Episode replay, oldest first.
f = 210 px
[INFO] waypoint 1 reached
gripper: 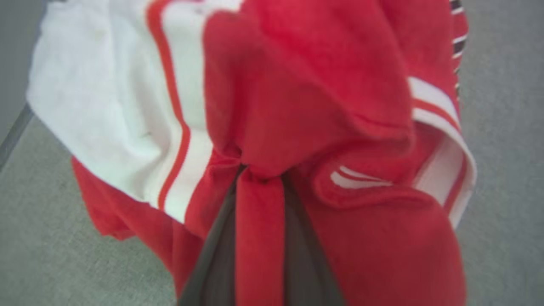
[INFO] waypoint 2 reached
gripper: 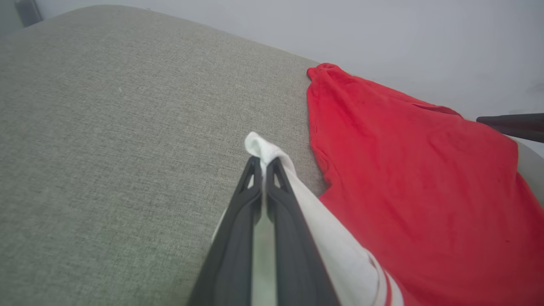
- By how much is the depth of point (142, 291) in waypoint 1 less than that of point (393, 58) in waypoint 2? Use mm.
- 417 millimetres
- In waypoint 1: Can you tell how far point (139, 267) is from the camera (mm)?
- 126 millimetres
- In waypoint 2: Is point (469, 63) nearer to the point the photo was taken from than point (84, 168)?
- no
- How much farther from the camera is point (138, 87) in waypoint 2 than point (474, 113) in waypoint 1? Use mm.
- 74 millimetres
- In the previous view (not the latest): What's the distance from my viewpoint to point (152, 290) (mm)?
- 125 millimetres
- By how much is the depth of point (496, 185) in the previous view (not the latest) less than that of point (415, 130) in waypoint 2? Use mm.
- 148 millimetres
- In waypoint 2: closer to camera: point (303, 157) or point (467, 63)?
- point (303, 157)
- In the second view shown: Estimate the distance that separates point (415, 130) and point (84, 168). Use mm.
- 364 millimetres
